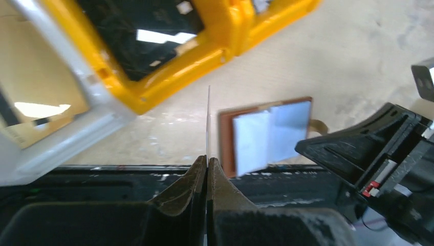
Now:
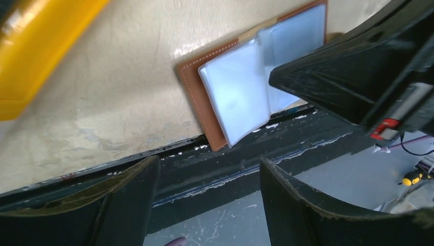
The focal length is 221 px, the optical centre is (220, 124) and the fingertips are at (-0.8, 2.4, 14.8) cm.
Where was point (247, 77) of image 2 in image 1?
[260, 132]
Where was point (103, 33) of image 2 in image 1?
[189, 85]
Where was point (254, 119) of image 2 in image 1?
[257, 162]
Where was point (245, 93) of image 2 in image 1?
[256, 141]
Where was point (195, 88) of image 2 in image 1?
[226, 130]
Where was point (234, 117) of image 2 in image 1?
[245, 155]
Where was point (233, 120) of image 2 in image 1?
[244, 157]
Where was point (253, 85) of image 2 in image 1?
[262, 138]
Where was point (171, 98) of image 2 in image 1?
[209, 132]
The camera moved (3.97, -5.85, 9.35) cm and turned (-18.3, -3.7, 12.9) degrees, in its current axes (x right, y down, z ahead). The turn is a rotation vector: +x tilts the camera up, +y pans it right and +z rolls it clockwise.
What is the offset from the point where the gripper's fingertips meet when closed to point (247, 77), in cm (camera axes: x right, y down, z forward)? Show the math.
Same point in image 1: (260, 132)
Lens distortion: small
With the camera's turn undone = (260, 132) rotated by (18.3, 3.7, -12.9) degrees = (270, 48)
Disparity in y = 48 - 77 = -29 px
Pixels from centre = 48 - 124 = -76 px
Depth = (focal length × move down - pixels from centre × move ahead) / disparity = (221 × (-5.85) - (-76) × 9.35) / (-29) = (-1292.85 - (-710.6)) / (-29) = -582.25 / (-29) = 20.1 cm
Right of the camera = (x - centre x) × depth / focal length = (247 - 220) × 20.1 / 221 = 2.5 cm
Down from the camera = (y - centre y) × depth / focal length = (77 - 124) × 20.1 / 221 = -4.3 cm
Offset = (right, down, depth) - fingertips = (2.5, -4.3, 20.1) - (-0.8, 2.4, 14.8) = (3.3, -6.7, 5.3) cm
Between the fingers? no
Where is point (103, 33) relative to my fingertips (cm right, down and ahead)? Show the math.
Same point in image 1: (189, 85)
Lens distortion: small
With the camera's turn undone = (189, 85) rotated by (18.3, 3.7, -12.9) degrees = (184, 14)
Disparity in x = 184 - 103 = 81 px
Pixels from centre = 184 - 220 = -36 px
Depth = (focal length × move right - pixels from centre × move ahead) / disparity = (221 × 3.97 - (-36) × 9.35) / 81 = (877.37 - (-336.6)) / 81 = 1213.97 / 81 = 15.0 cm
Right of the camera = (x - centre x) × depth / focal length = (103 - 220) × 15.0 / 221 = -7.9 cm
Down from the camera = (y - centre y) × depth / focal length = (33 - 124) × 15.0 / 221 = -6.2 cm
Offset = (right, down, depth) - fingertips = (-7.9, -6.2, 15.0) - (-0.8, 2.4, 14.8) = (-7.1, -8.6, 0.2) cm
Between the fingers? no
